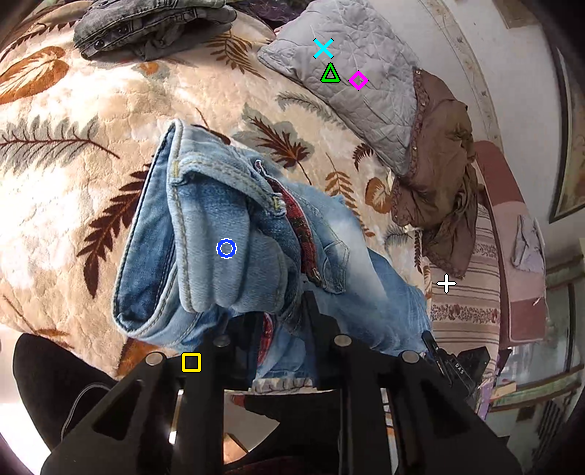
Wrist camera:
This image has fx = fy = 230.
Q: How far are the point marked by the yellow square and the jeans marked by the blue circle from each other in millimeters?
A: about 48 millimetres
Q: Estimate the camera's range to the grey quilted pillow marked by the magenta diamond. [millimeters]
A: about 391 millimetres
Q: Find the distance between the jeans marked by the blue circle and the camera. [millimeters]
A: about 92 millimetres
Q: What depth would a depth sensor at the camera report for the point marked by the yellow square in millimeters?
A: about 66 millimetres
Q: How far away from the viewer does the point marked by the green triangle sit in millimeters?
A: about 379 millimetres
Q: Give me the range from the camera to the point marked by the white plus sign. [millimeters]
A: about 613 millimetres
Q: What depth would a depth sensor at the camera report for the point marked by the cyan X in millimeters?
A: about 341 millimetres
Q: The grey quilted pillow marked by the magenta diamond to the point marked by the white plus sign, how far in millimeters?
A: about 682 millimetres
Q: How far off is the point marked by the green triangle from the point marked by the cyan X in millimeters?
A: about 59 millimetres
